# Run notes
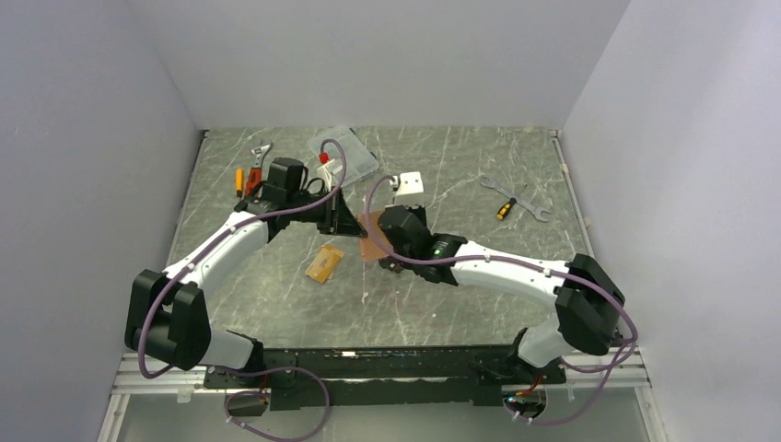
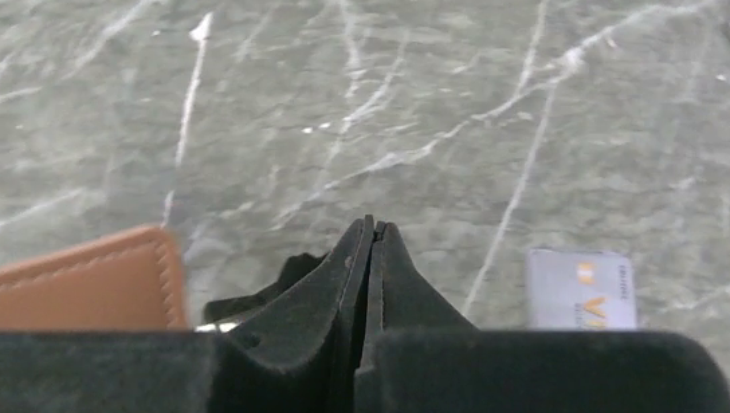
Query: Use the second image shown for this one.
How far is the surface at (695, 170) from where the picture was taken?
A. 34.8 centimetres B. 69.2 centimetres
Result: A
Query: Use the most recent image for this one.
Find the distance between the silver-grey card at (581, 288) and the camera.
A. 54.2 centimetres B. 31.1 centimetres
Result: B
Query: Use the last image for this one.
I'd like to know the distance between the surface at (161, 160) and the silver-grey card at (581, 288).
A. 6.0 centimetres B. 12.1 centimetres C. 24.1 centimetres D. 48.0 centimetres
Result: C
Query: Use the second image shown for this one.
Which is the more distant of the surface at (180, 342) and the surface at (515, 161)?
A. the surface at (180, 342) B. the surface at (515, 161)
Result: B
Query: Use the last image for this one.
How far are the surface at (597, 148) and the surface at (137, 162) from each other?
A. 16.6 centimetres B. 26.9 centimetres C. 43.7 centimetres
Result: B
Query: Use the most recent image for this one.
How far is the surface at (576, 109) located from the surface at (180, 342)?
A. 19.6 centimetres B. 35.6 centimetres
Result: B
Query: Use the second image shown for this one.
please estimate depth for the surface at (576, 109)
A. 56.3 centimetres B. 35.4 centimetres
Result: B
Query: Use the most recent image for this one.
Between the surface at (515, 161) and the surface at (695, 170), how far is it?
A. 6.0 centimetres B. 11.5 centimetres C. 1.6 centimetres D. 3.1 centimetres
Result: B
